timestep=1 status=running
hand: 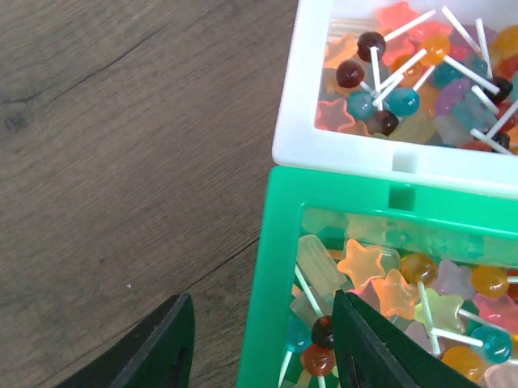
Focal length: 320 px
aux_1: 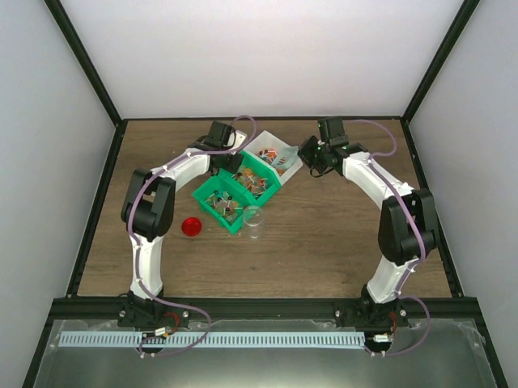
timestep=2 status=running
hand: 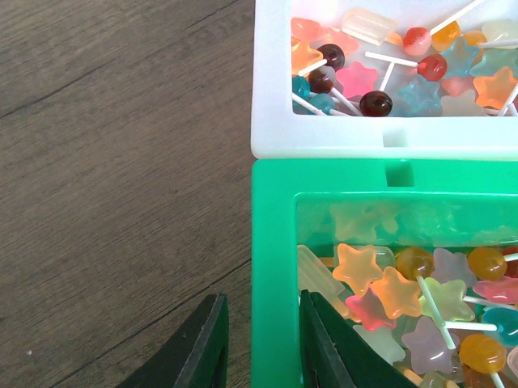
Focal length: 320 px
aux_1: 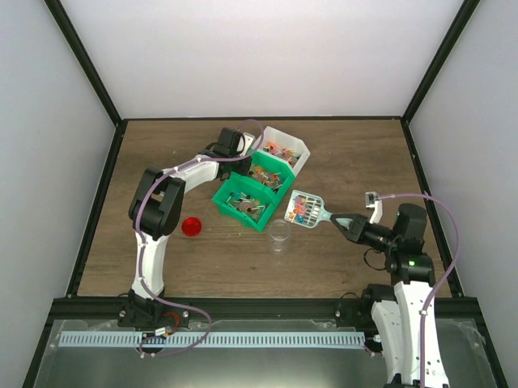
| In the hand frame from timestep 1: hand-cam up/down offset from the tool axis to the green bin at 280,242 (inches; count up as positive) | 1 |
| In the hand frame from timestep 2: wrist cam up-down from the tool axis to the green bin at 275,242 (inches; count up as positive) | 1 |
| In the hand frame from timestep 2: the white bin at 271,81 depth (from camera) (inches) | 3 |
